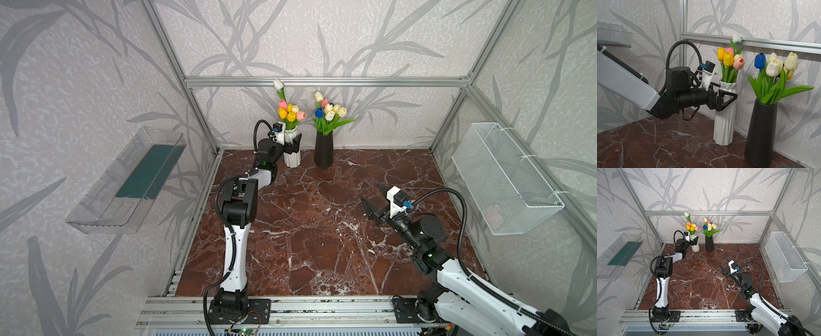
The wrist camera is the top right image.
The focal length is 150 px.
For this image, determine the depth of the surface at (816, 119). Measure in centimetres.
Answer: 47.8 centimetres.
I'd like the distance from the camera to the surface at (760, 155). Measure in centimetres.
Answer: 46.2 centimetres.
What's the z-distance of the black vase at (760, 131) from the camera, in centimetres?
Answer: 45.3 centimetres.
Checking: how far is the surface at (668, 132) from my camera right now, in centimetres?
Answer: 66.2 centimetres.
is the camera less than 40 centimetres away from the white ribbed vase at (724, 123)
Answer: No.
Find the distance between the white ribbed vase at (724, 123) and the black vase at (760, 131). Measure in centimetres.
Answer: 15.0 centimetres.
